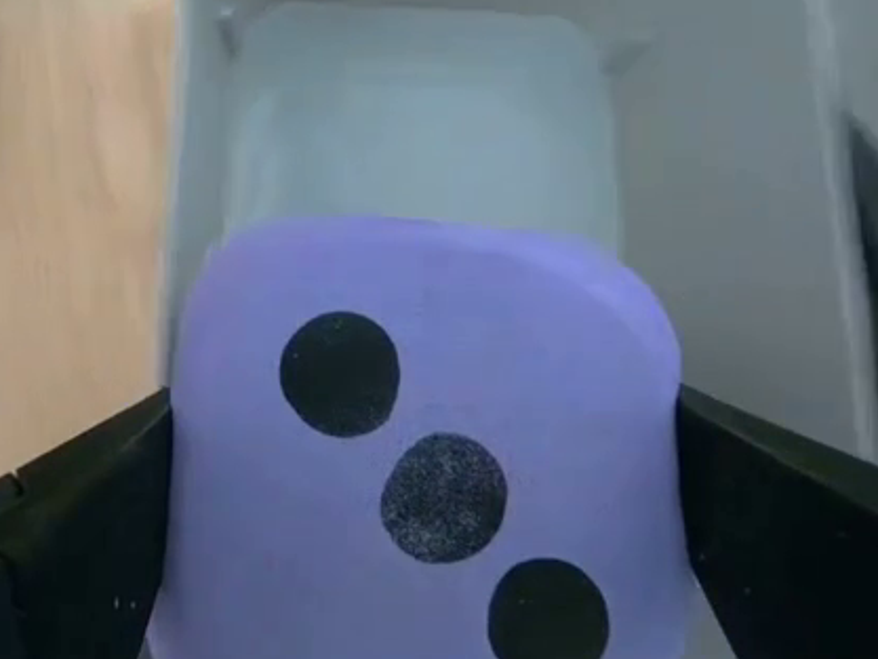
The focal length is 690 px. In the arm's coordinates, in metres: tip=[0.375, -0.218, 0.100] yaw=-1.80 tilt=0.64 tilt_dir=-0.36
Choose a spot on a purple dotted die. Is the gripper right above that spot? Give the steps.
Purple dotted die: pixel (409, 464)
Going straight down, the gripper lands at: (416, 410)
Offset right in the picture ≈ -0.002 m
Offset up in the picture ≈ -0.009 m
Picture right, in the arm's axes = (cos(yaw), sin(yaw)) = (cos(-1.80), sin(-1.80)) = (-0.227, -0.974)
Picture up, in the arm's axes = (-sin(yaw), cos(yaw)) = (0.974, -0.227)
Move = offset right × picture right + offset up × picture up = -0.002 × (-0.227, -0.974) + (-0.009) × (0.974, -0.227) = (-0.008, 0.004) m
Goal = tip + move = (0.375, -0.218) + (-0.008, 0.004) = (0.367, -0.214) m
Length of the move = √((-0.008)² + 0.004²) = 0.009 m
Lined up (within 0.02 m)? 0.009 < 0.02, so yes
